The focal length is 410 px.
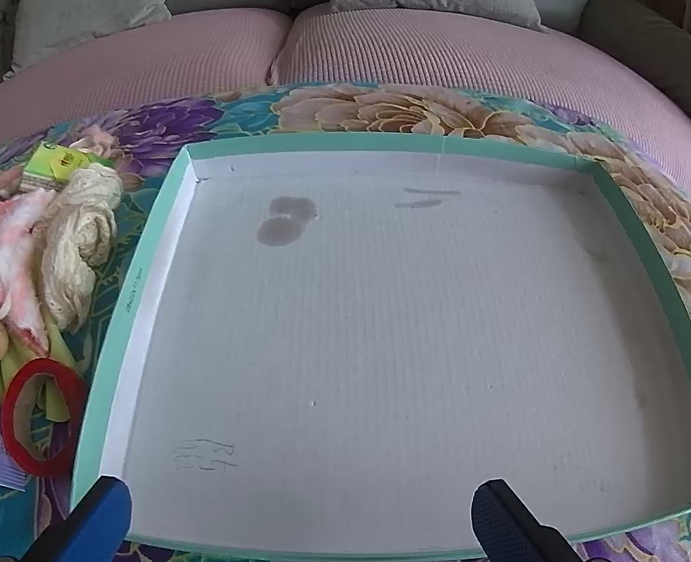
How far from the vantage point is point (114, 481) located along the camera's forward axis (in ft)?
0.275

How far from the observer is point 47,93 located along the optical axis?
1.491 feet

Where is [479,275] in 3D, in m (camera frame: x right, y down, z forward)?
(0.072, -0.005, 0.212)

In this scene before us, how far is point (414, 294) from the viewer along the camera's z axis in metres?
0.203

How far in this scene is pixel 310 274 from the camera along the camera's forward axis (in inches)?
8.27

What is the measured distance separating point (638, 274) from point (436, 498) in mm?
188

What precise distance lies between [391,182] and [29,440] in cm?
25.6

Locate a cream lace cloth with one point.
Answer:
[80, 236]

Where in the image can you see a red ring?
[41, 415]

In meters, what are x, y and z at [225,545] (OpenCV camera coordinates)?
(-0.044, 0.099, 0.127)

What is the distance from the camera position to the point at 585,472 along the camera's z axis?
0.477 ft

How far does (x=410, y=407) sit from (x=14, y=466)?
0.625 feet

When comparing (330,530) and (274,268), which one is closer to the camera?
(330,530)

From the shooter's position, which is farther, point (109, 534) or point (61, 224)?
point (61, 224)

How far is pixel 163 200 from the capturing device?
0.711 feet

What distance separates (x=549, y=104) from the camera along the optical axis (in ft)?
1.311

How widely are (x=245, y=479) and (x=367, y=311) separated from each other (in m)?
0.095

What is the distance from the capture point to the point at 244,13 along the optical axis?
0.690 metres

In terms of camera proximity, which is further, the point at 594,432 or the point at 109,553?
the point at 594,432
